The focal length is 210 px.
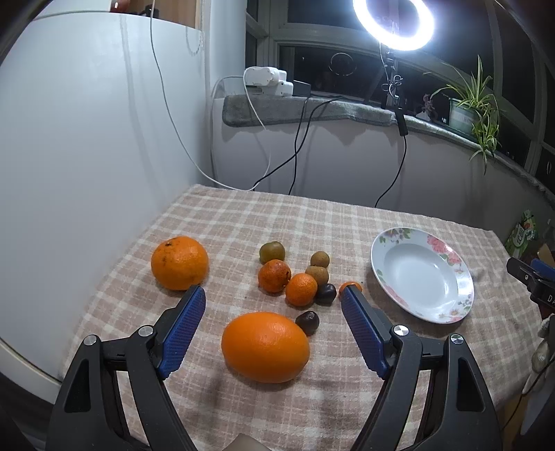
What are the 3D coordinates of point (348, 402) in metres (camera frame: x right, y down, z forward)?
(0.069, 0.158, 0.141)

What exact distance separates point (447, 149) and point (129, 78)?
0.73 metres

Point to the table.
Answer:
[243, 222]

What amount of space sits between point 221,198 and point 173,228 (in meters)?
0.12

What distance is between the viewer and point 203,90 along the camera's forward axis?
1.431 feet

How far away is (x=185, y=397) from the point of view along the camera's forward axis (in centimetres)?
14.0

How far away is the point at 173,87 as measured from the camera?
12.88 inches

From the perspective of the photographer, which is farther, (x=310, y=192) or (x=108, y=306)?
(x=310, y=192)

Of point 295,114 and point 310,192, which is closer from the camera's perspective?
point 295,114

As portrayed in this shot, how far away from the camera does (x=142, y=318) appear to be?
20.2 centimetres

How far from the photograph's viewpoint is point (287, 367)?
139 mm

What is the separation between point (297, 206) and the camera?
0.40 m

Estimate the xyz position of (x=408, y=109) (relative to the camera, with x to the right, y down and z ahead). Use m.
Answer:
(0.779, -0.705, 0.907)

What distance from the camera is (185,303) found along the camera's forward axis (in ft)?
0.30

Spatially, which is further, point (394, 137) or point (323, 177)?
point (323, 177)

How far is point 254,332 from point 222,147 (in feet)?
1.70

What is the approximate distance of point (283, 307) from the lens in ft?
0.76

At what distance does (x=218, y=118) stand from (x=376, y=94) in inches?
17.28
